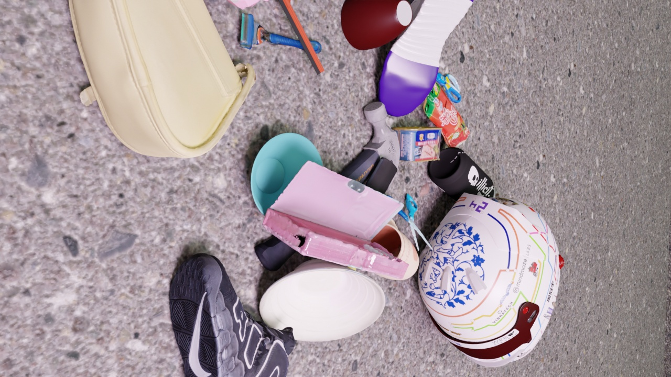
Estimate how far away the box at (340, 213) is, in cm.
66.3
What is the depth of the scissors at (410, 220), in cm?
83.9
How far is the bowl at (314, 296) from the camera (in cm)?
69.6
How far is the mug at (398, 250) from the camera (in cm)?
81.8
